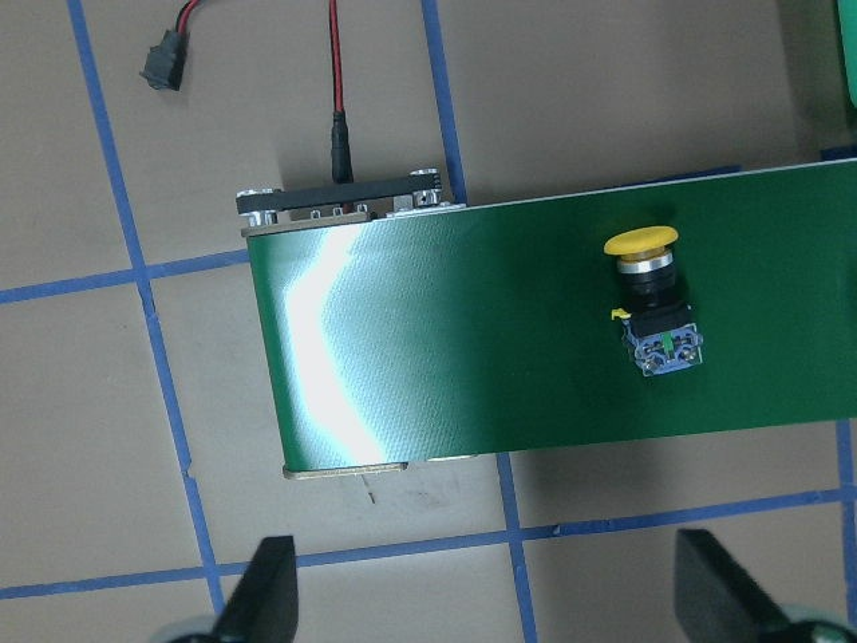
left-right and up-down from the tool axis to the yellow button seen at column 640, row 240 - 10.2 centimeters right and 8.2 centimeters up.
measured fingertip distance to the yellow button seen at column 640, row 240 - 23.7 centimeters.
